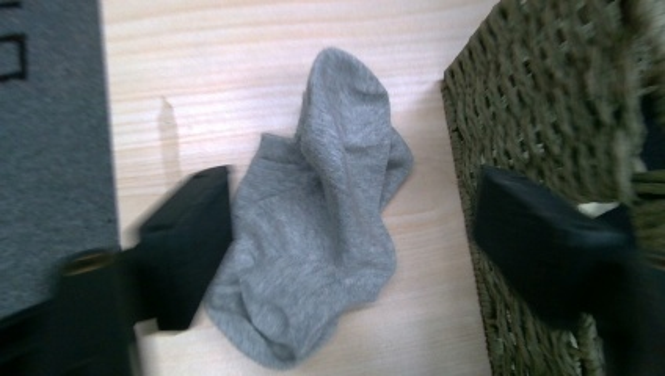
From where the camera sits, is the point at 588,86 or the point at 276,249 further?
the point at 276,249

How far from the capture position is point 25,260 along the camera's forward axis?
75.4 cm

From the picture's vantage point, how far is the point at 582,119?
109 millimetres

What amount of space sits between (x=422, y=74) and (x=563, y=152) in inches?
4.29

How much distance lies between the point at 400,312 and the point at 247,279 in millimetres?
85

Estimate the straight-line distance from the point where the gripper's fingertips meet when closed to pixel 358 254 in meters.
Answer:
0.08

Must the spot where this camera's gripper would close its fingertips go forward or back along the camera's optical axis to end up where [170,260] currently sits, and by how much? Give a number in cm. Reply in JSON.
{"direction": "back", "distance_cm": 4.5}

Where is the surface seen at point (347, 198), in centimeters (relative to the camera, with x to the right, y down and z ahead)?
(0.7, 0.5, 17.1)

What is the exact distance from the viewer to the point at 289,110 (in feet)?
0.65

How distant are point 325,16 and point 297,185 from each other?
0.11 metres

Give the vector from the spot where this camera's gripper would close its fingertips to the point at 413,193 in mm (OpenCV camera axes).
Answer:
(37, 1, 85)

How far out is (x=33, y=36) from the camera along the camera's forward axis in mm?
832

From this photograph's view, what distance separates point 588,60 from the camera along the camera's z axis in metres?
0.10

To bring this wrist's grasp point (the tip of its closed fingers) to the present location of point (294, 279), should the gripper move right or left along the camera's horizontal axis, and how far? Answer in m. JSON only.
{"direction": "left", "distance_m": 0.031}

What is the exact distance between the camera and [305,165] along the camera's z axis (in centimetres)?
19.2

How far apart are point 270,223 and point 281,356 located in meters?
0.07

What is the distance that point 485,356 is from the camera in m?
0.19

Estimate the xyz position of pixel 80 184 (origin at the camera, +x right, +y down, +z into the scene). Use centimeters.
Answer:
(-58.7, -1.0, 78.8)

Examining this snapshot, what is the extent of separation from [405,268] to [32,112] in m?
1.00

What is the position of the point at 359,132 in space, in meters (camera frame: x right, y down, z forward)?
(0.015, -0.030, 0.181)

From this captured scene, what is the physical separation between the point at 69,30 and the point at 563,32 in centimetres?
108.4

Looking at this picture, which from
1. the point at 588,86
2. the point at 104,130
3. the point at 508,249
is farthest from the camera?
the point at 104,130

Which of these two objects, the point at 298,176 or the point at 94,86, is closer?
the point at 298,176

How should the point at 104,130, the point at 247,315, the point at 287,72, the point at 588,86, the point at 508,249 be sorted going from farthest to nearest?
the point at 104,130 → the point at 287,72 → the point at 247,315 → the point at 588,86 → the point at 508,249

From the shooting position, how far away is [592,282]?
0.07 m

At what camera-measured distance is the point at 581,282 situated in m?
0.07

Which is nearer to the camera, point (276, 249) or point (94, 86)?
point (276, 249)
